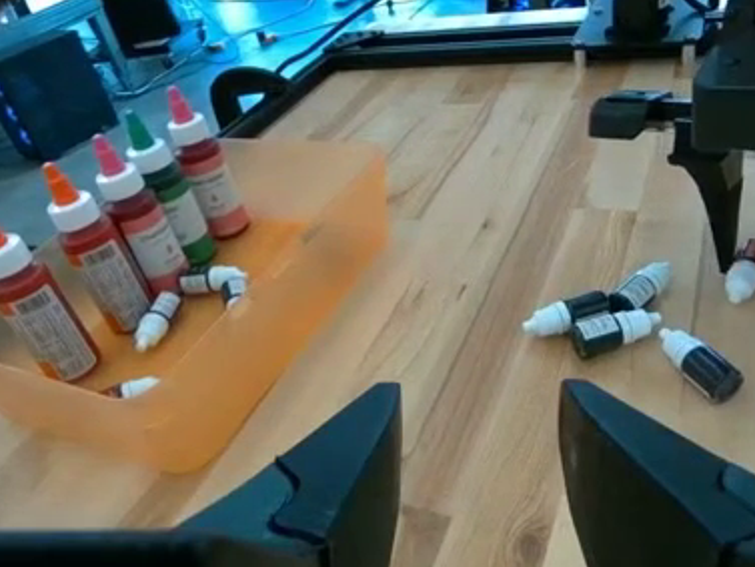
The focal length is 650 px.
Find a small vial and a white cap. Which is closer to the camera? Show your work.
Small vial: at (715, 377), depth ≈ 30.7 cm
White cap: at (1, 263), depth ≈ 36.0 cm
Depths: 30.7 < 36.0
Closer to the camera: small vial
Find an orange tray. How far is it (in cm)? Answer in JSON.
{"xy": [311, 183], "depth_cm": 49.3}
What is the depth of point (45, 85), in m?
2.967
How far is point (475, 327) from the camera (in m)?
0.386
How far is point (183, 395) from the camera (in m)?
0.313
